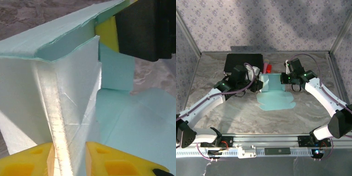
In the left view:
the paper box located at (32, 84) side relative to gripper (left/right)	Left
